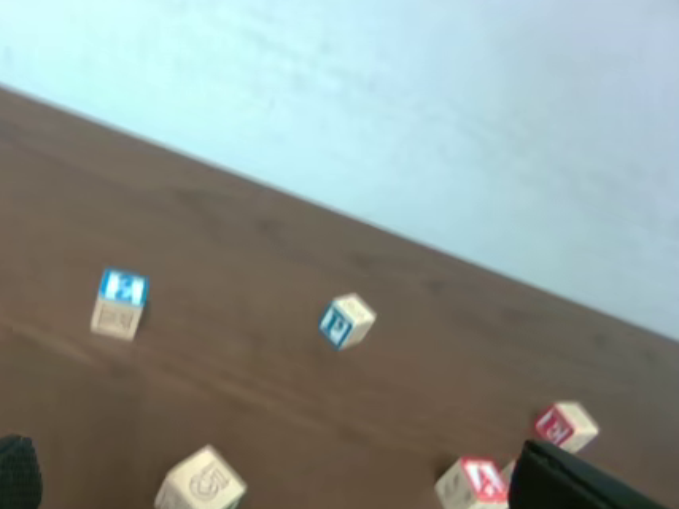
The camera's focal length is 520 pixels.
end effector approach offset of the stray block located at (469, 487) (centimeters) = 16.1
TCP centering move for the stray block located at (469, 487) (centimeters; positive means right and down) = (+12.4, +18.4)
